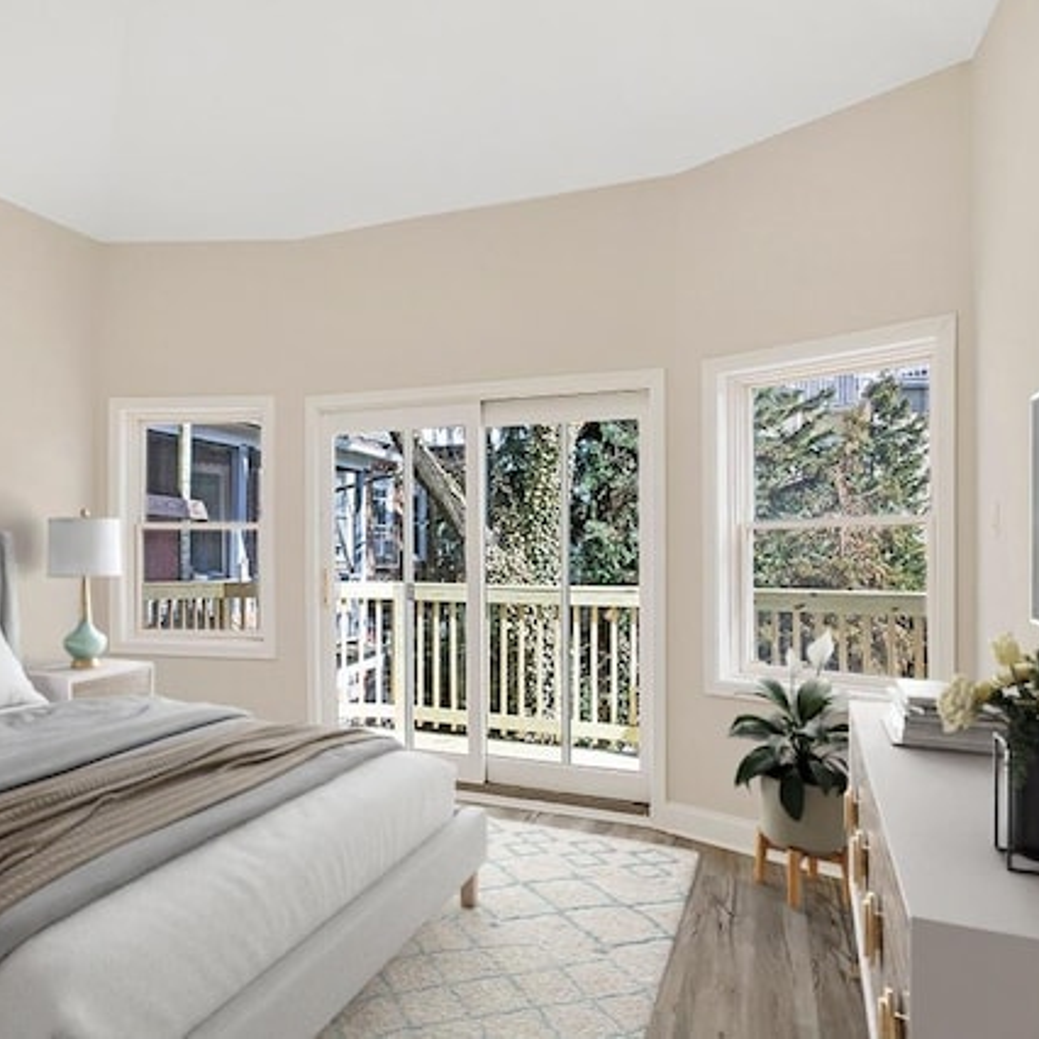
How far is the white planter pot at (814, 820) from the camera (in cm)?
304.7
